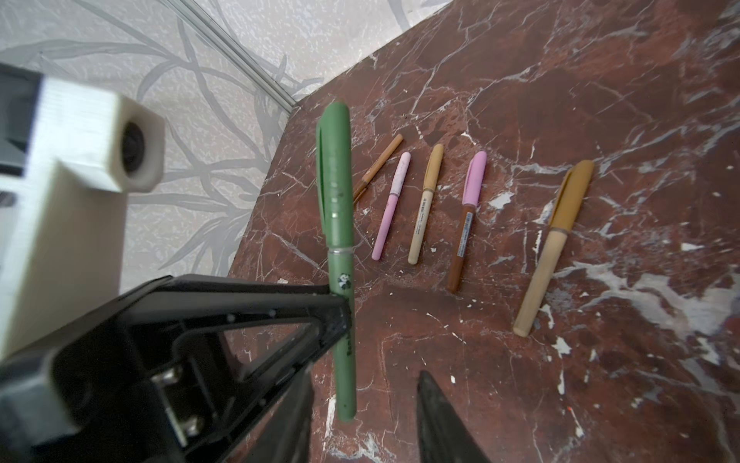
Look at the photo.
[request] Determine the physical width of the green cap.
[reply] about 0.6 inches
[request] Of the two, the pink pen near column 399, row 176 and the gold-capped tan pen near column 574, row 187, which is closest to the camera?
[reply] the gold-capped tan pen
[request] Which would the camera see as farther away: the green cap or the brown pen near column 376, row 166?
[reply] the brown pen
